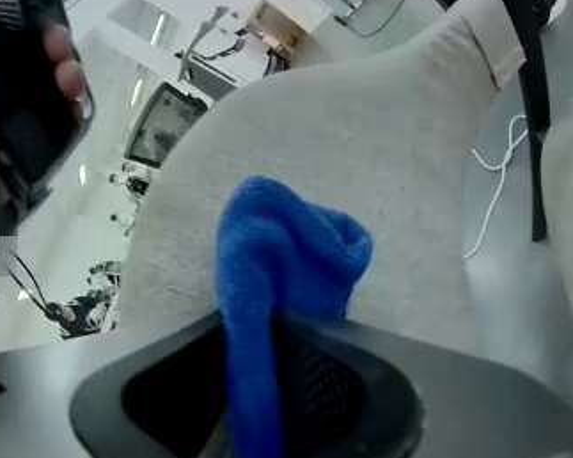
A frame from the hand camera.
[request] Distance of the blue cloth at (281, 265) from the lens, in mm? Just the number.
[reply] 107
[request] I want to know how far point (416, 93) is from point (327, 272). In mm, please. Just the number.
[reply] 203
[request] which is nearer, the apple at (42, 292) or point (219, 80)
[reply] not in frame
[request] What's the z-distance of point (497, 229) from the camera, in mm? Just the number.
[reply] 668
